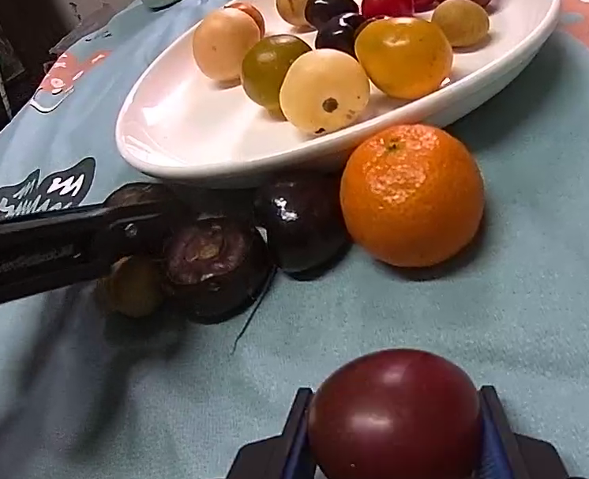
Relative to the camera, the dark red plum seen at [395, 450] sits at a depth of 90 mm.
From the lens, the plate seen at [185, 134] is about 275 mm away.
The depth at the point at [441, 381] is 98 mm.
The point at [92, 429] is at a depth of 166 mm.
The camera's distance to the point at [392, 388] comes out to 97 mm.
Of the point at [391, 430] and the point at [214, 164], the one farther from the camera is the point at [214, 164].
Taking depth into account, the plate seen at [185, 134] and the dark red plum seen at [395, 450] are 228 mm apart.
